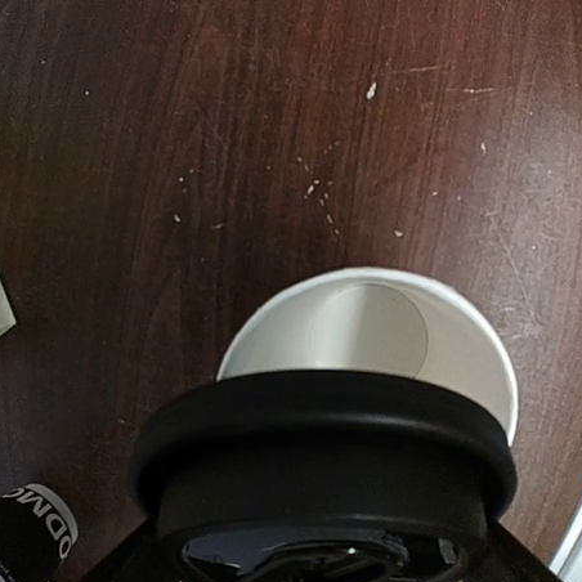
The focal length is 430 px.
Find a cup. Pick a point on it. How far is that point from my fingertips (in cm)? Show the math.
Where the fingertips would meet: at (321, 546), depth ≈ 9.3 cm
Cup: at (380, 321), depth ≈ 22.2 cm
Forward = object depth − fingertip depth = 22.2 − 9.3 = 12.9 cm
Right of the fingertips ≈ 3.2 cm
Down from the fingertips ≈ -5.3 cm
Distance = √(forward² + right² + down²) = √(12.9² + 3.2² + (-5.3)²) = 14.3 cm
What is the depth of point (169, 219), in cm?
22.7
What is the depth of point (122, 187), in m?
0.23
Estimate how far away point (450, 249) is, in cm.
21.1
